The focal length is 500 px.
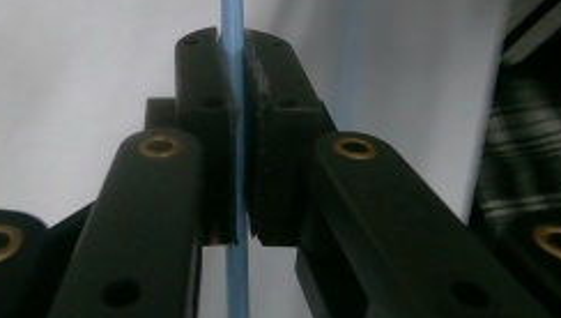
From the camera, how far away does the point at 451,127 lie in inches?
10.85

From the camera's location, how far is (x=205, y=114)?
0.086 meters

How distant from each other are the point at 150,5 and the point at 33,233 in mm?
195

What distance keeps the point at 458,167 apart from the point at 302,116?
0.667 ft

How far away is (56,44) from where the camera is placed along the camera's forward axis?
8.32 inches

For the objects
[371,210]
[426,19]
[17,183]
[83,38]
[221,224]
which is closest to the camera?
[371,210]

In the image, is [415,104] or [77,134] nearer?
[77,134]

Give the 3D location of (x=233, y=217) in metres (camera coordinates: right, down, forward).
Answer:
(-0.009, 0.011, 0.093)

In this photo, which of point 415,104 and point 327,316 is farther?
point 415,104

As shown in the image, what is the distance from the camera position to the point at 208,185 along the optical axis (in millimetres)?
90

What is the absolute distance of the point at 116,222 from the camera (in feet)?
0.201

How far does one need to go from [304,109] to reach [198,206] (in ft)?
0.090

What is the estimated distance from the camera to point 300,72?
0.320ft

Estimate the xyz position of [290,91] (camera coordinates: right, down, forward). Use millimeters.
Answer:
(2, -12, 90)

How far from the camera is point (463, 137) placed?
10.88 inches

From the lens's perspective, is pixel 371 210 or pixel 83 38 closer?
pixel 371 210

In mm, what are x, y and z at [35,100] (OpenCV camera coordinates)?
(-106, -25, 202)

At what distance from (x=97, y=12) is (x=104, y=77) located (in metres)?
0.034

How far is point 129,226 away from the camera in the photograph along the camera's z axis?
0.061 metres

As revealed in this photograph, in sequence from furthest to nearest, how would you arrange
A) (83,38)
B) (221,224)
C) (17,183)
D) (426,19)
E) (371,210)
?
(426,19), (83,38), (17,183), (221,224), (371,210)

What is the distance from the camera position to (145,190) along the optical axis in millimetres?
68

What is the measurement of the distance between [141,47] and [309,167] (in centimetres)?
16.7

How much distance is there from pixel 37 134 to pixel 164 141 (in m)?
0.145
